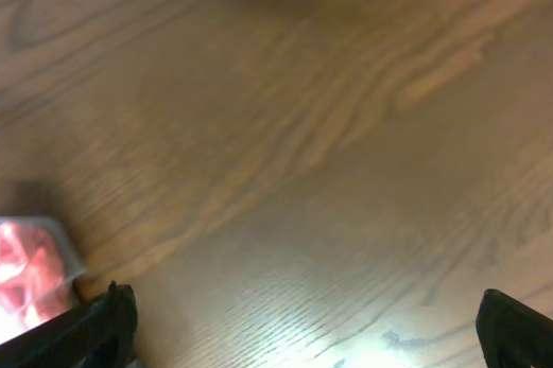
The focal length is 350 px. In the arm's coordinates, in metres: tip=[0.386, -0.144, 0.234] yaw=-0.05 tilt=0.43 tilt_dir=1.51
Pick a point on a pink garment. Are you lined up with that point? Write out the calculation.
Pink garment: at (18, 290)
Going straight down, the gripper lands at: (306, 224)
Error right in the picture ≈ -0.235 m
Error up in the picture ≈ -0.049 m
Picture right, in the arm's axes = (cos(yaw), sin(yaw)) = (cos(-0.05), sin(-0.05)) = (0.999, -0.050)
Picture up, in the arm's axes = (-sin(yaw), cos(yaw)) = (0.050, 0.999)
Move = error right * picture right + error up * picture up = -0.235 * (0.999, -0.050) + (-0.049) * (0.050, 0.999) = (-0.237, -0.037) m
Target = tip + move = (0.386, -0.144) + (-0.237, -0.037) = (0.149, -0.181) m
Length of the move = sqrt((-0.237)^2 + (-0.037)^2) = 0.240 m
Lined up (within 0.02 m)? 0.240 >= 0.02, so no
